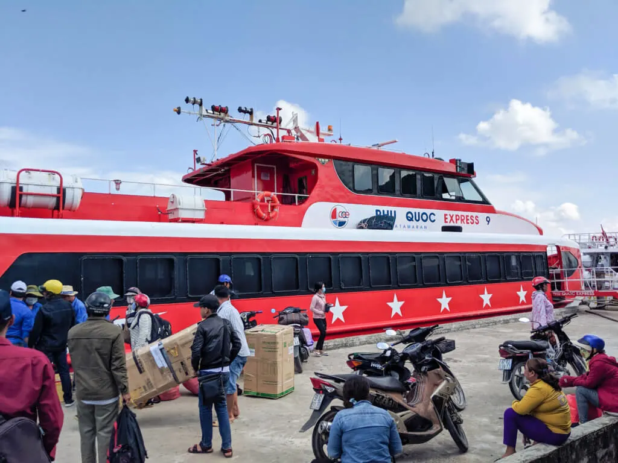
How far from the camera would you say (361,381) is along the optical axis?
353 centimetres

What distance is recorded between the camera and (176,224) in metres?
9.02

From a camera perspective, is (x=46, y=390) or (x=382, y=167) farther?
(x=382, y=167)

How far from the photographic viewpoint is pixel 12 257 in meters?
7.38

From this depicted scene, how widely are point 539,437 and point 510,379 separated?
245 cm

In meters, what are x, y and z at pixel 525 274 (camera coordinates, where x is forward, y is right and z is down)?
(15.45, 6.68, 1.33)

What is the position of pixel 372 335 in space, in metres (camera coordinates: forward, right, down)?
(11.07, 1.40, 2.31)

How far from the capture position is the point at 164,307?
28.7 feet

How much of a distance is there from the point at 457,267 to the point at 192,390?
8668mm

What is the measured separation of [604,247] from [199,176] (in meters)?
24.3

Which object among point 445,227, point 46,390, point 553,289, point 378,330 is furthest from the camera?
point 553,289

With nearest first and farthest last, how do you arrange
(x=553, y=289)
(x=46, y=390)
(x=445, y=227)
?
1. (x=46, y=390)
2. (x=445, y=227)
3. (x=553, y=289)

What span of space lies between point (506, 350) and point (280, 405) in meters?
3.11

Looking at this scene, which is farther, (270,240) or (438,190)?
(438,190)

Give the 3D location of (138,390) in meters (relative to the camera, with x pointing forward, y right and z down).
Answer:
(5.90, -2.01, 1.88)

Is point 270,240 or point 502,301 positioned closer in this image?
point 270,240

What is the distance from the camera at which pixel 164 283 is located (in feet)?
28.9

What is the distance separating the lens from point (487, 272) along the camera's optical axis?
14320 millimetres

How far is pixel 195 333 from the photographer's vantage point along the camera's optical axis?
5.12 meters

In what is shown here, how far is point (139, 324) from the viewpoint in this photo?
255 inches

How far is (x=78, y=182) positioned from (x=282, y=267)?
4.15m

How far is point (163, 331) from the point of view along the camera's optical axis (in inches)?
269

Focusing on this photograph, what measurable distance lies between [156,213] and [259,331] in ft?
12.3
